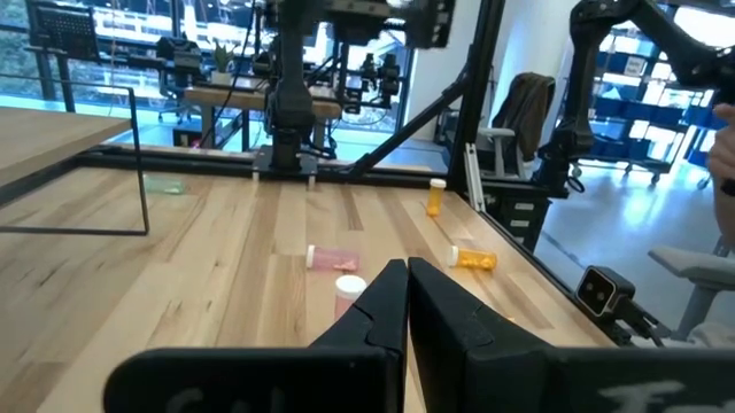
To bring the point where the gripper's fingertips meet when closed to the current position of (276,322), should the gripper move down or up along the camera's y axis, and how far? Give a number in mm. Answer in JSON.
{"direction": "down", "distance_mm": 89}

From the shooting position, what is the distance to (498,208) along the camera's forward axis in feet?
2.809

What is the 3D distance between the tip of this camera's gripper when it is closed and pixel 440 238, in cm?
48.6

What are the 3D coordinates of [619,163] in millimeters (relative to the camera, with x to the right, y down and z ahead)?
(3251, -610, 4822)

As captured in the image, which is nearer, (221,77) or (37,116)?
(37,116)

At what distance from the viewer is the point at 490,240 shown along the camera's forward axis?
60.5 cm

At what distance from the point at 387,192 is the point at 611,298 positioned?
0.448 meters

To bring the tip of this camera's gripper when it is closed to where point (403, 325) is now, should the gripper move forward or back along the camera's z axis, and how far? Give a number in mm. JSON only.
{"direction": "back", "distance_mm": 42}

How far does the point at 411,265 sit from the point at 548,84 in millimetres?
2676

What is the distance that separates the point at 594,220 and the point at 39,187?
3.710m

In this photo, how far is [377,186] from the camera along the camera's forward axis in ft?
2.582

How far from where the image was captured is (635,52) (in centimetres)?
440.7

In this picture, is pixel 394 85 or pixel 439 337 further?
pixel 394 85

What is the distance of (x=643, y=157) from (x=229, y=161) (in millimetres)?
5399

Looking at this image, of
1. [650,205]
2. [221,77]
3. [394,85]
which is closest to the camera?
[221,77]

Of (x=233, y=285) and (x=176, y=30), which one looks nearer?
(x=233, y=285)

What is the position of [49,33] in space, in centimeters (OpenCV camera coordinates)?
(-291.2, -159.8, 333.6)

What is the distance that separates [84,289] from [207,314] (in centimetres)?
12.9

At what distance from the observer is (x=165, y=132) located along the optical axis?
342.6cm

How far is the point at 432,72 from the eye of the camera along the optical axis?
4354 millimetres

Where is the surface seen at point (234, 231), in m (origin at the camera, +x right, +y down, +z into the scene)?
(-0.191, 0.030, 0.520)

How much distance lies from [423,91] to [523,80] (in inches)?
78.83

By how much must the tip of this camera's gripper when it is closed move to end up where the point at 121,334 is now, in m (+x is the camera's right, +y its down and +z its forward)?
(-0.224, 0.087, 0.205)

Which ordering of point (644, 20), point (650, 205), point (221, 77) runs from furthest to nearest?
point (650, 205), point (221, 77), point (644, 20)

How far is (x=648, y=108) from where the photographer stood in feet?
15.044

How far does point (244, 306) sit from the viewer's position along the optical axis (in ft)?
1.218

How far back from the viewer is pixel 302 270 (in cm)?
44.7
